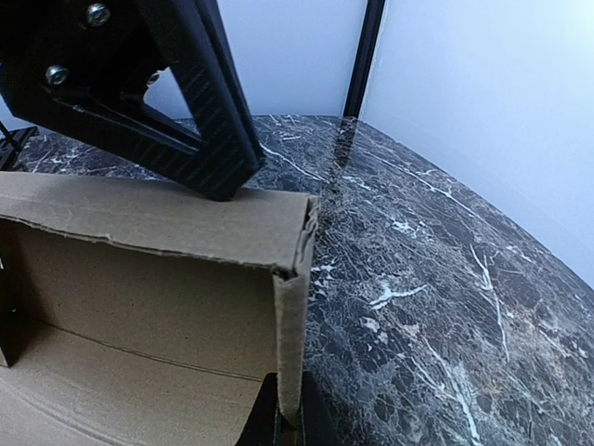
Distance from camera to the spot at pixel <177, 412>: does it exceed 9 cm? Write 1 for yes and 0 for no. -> 1
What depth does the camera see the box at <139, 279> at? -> About 12.5 cm
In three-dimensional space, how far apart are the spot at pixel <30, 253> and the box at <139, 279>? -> About 7.2 cm
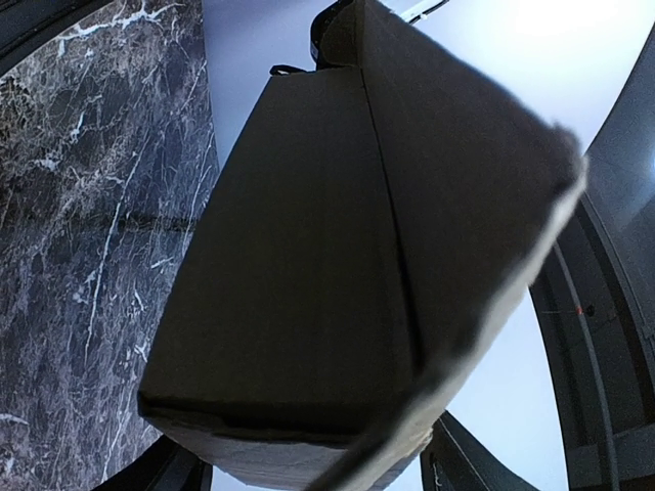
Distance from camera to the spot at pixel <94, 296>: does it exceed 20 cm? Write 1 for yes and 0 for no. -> 1
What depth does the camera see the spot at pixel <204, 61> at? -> About 55.2 cm
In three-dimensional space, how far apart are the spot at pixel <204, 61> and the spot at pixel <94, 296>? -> About 45.9 cm
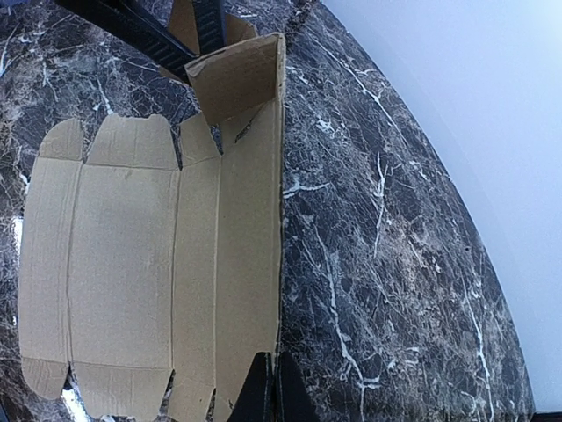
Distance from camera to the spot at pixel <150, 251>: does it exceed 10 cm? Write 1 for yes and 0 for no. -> 1
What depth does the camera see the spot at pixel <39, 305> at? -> About 19.5 cm
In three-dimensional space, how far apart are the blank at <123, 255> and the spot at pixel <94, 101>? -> About 19.0 cm
